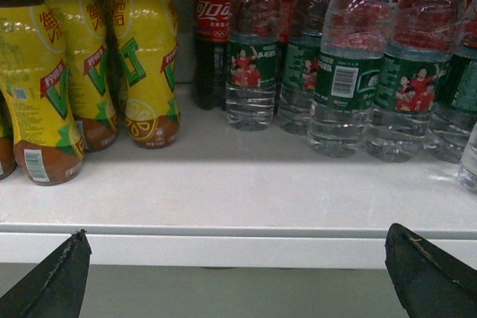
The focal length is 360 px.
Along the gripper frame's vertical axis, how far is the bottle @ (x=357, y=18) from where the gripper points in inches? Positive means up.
0.7

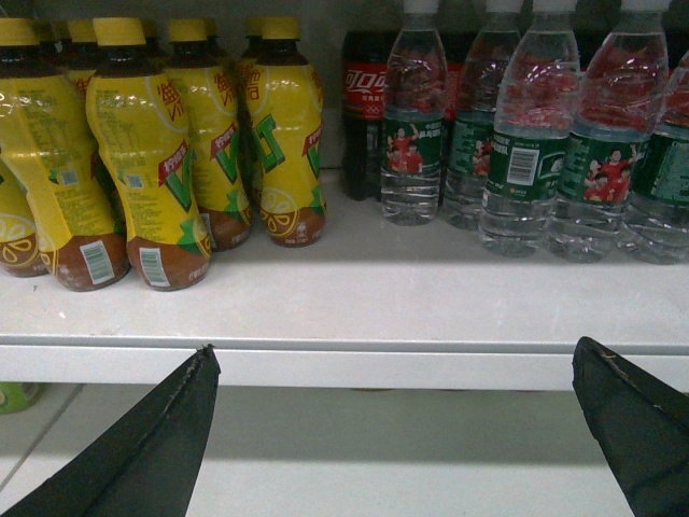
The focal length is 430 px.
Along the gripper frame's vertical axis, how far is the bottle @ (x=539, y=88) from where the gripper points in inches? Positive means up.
0.8

